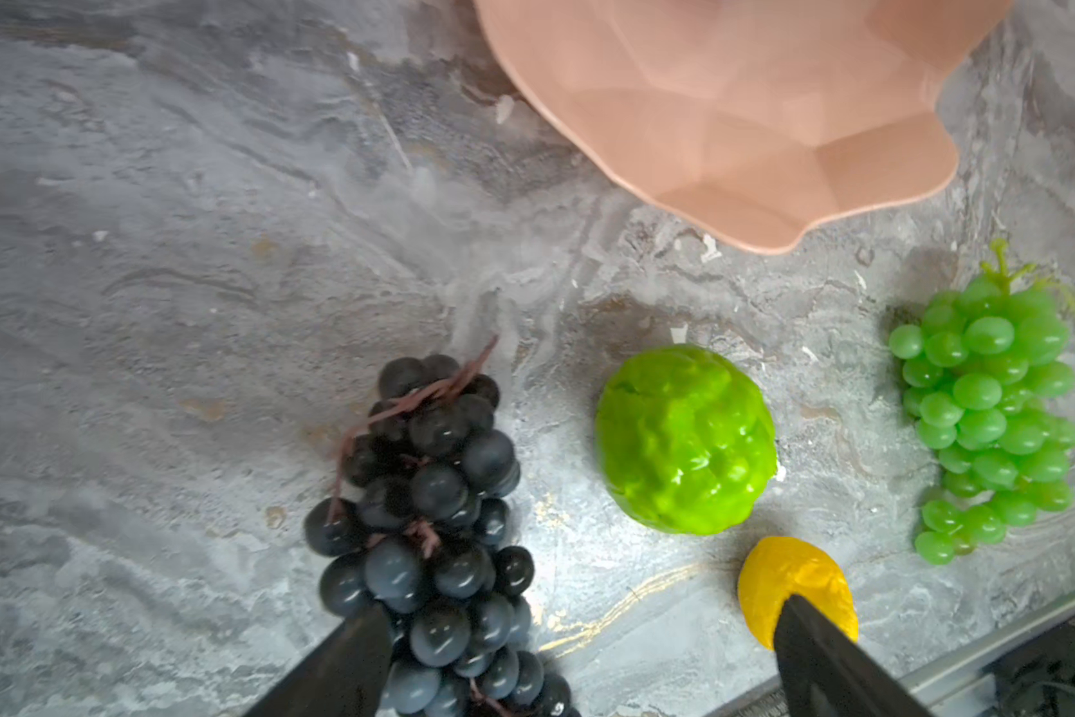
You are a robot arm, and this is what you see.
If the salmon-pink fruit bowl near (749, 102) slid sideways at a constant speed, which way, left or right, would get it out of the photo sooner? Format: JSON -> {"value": "right"}
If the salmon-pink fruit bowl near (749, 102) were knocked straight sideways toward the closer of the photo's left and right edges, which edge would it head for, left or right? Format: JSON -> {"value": "right"}
